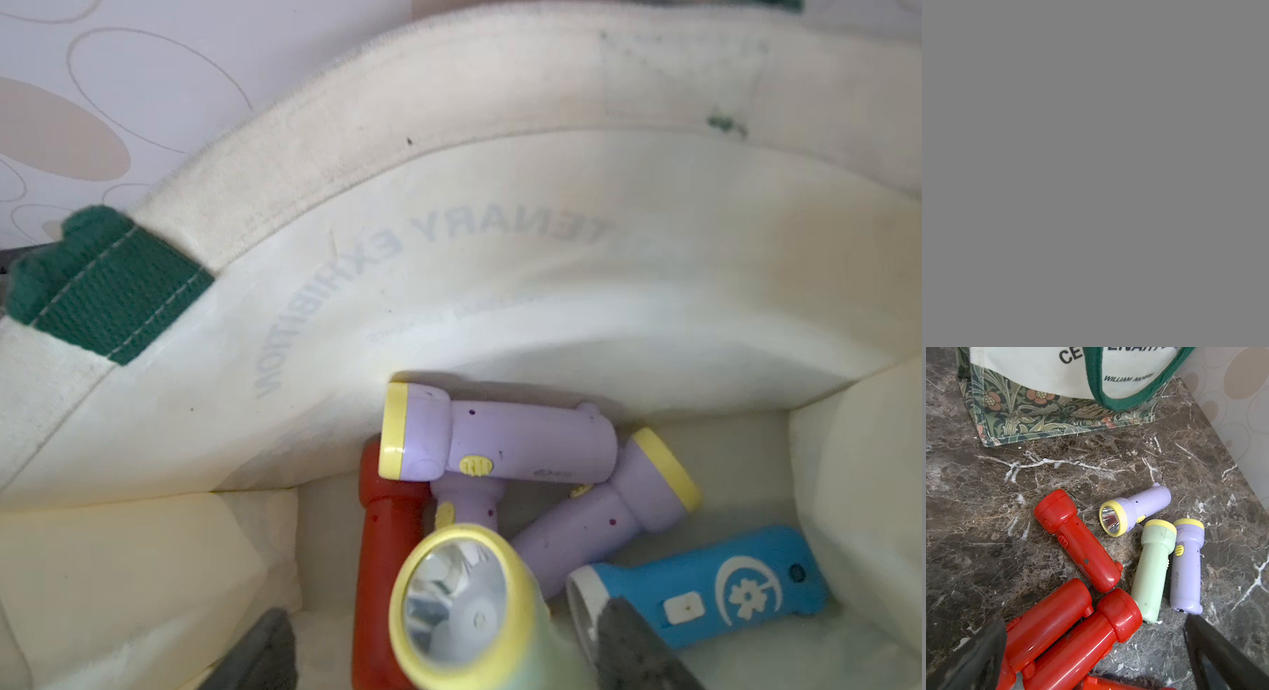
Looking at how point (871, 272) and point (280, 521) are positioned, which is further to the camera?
point (280, 521)

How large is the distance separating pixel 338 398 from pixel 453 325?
0.076 meters

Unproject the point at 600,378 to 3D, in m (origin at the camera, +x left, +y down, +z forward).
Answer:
(-0.070, 0.016, 0.240)

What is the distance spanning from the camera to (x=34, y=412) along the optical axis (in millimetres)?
131

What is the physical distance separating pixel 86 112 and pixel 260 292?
26.8 centimetres

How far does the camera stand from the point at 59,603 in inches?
5.48

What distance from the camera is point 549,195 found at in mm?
145

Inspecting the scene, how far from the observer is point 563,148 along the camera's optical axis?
129 mm

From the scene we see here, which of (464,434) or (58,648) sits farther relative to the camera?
(464,434)

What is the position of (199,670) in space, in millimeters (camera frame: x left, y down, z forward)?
(124, 144, 214)

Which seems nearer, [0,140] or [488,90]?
[488,90]

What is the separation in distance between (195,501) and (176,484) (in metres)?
0.020

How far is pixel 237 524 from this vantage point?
23.9 centimetres

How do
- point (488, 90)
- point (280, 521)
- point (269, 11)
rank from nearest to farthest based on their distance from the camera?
point (488, 90)
point (269, 11)
point (280, 521)

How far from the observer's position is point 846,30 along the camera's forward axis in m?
0.082

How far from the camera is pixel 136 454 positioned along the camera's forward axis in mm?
172

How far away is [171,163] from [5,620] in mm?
323

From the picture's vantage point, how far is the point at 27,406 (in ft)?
0.423

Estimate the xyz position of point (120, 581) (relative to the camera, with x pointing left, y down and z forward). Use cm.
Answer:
(12.2, 8.0, 16.1)

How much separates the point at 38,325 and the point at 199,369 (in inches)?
2.03

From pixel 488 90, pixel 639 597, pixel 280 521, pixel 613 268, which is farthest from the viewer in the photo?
pixel 280 521

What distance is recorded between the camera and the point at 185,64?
0.274m

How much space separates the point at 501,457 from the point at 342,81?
16.9 centimetres
